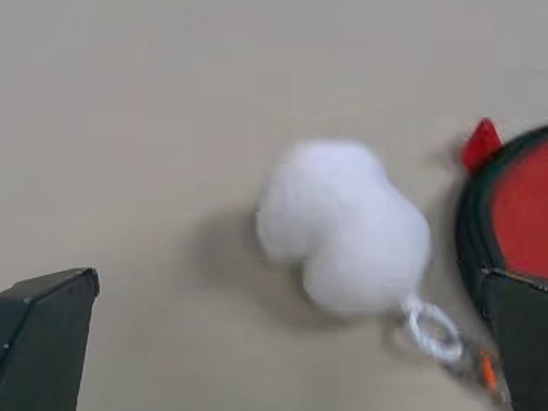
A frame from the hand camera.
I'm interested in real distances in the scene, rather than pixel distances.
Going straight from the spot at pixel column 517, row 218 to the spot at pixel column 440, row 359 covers 72 mm.
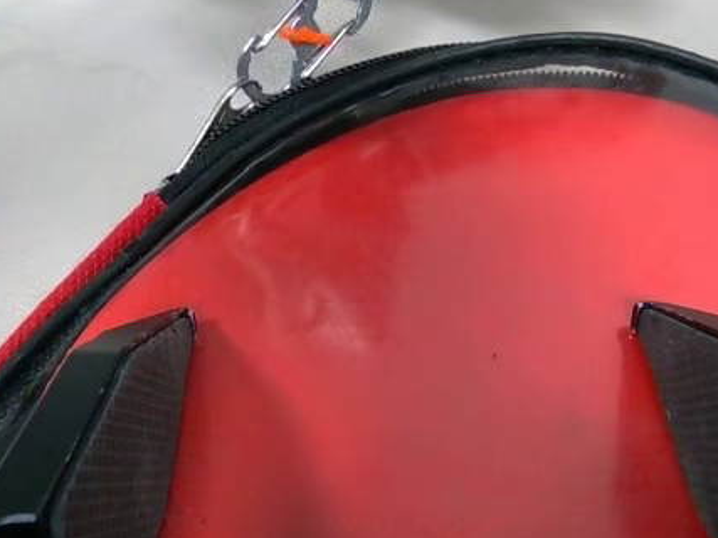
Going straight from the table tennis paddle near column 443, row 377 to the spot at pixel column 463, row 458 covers 13 mm.
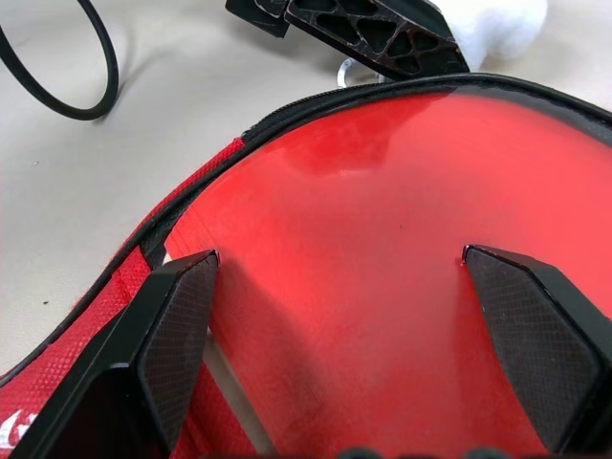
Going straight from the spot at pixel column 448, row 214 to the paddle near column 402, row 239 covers 16 mm.
